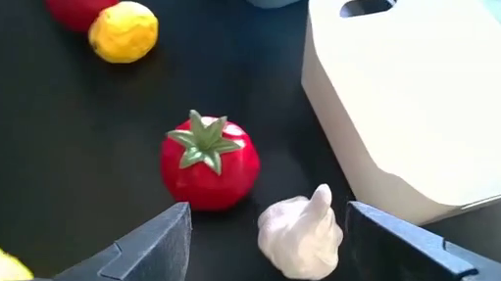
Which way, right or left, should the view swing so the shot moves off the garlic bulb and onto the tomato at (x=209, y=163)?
left
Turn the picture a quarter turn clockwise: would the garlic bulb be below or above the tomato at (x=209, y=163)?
below
